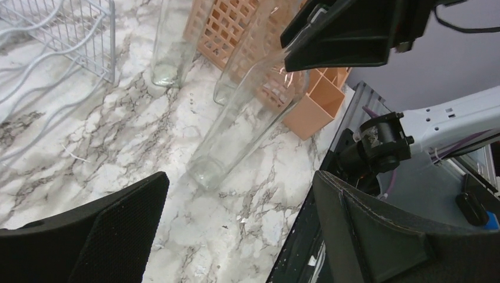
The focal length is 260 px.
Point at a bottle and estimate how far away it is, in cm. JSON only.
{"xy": [181, 22], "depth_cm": 33.0}
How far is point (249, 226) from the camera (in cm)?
38.7
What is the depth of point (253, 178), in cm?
42.8
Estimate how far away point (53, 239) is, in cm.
6.3
